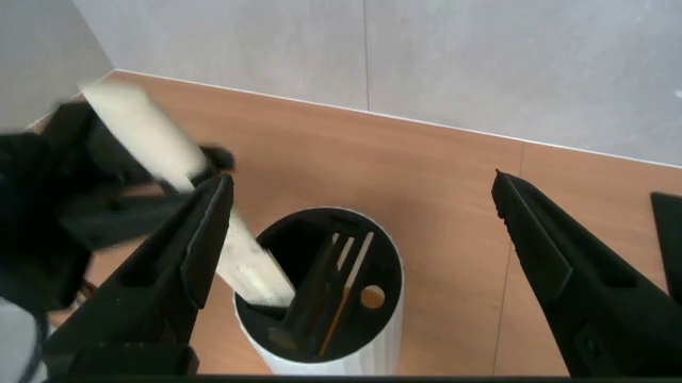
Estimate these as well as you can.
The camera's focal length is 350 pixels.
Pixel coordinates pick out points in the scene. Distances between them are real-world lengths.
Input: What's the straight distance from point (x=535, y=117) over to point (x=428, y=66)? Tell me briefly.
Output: Somewhere around 7.6 inches.
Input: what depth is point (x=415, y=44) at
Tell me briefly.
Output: About 21.9 inches from the camera.
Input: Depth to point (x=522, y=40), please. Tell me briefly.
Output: Close to 19.2 inches.
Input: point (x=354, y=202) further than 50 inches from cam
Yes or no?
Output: No
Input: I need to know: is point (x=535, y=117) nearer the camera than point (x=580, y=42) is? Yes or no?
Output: No
